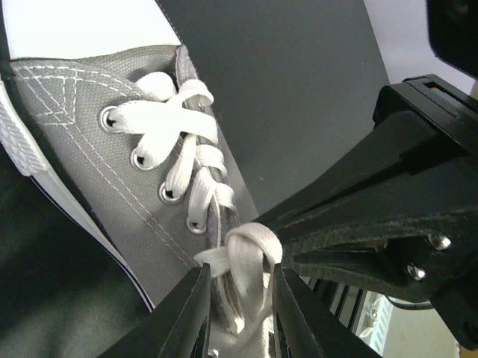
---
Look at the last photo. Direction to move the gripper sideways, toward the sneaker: left.
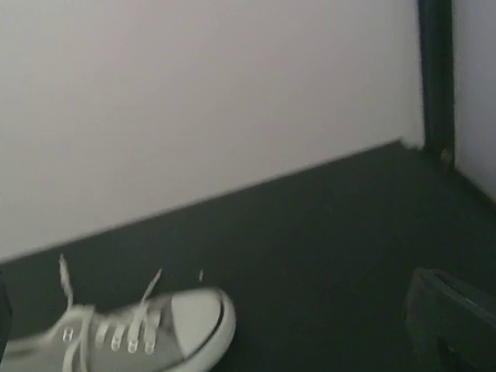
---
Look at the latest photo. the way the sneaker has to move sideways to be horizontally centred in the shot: right.
